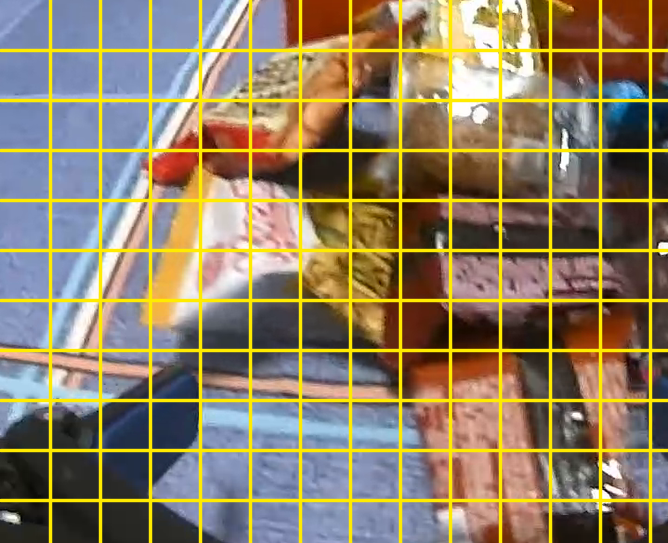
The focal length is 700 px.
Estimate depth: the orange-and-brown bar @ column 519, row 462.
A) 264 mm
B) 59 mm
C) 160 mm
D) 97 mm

C)

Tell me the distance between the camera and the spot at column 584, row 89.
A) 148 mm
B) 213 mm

B)

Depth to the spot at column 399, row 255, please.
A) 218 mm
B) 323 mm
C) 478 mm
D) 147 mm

A)

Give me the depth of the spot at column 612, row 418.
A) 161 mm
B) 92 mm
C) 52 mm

A)

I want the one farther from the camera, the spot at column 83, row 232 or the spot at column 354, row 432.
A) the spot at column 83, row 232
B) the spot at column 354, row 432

A)

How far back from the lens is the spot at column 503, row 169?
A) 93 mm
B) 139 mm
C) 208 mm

C)

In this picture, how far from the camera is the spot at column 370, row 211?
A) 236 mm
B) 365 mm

A)

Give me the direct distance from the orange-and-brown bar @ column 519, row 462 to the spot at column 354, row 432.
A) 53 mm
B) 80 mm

A)

